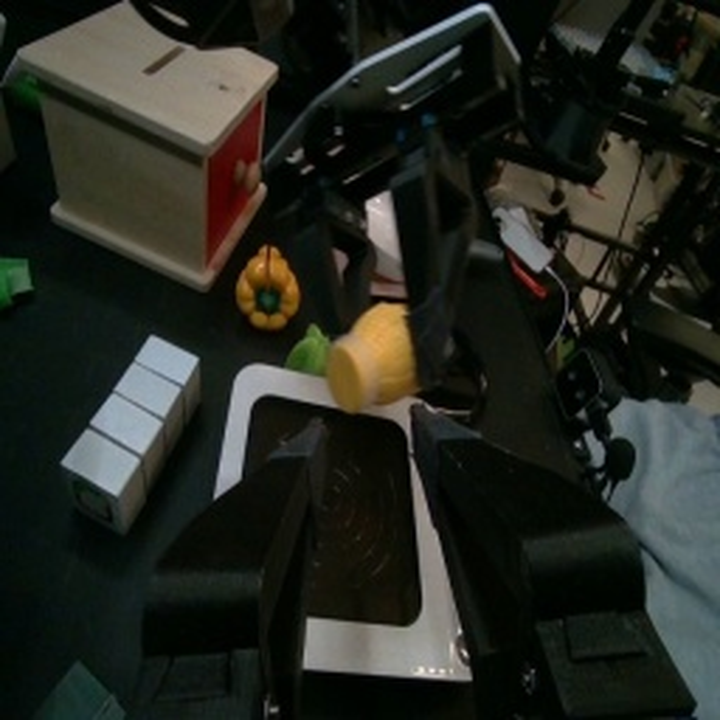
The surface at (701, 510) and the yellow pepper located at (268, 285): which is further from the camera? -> the surface at (701, 510)
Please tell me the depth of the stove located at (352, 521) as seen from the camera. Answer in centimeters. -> 28.1 centimeters
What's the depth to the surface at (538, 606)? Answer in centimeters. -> 7.1 centimeters
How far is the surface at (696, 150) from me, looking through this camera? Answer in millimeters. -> 1075 millimeters
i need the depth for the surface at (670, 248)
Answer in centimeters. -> 144.4 centimeters
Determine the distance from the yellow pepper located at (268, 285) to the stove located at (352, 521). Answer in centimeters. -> 16.9 centimeters
